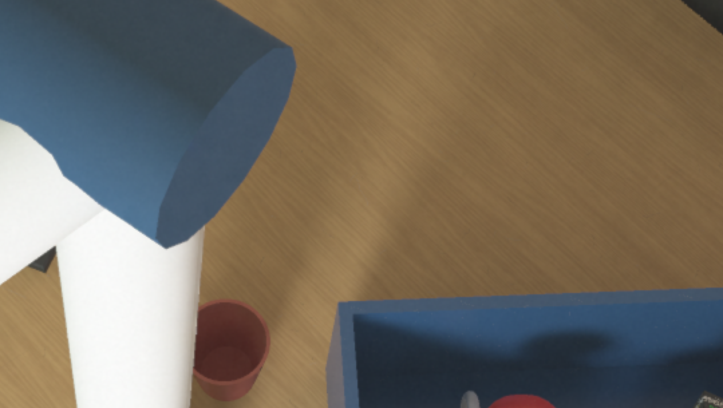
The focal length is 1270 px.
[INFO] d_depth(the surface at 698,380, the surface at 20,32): 70 cm
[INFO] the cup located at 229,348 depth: 109 cm
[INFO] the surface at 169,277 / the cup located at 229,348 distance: 57 cm
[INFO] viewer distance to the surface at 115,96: 41 cm
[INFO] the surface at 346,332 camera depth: 93 cm
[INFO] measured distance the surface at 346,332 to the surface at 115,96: 54 cm
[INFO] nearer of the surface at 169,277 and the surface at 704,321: the surface at 169,277
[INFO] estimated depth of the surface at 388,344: 101 cm
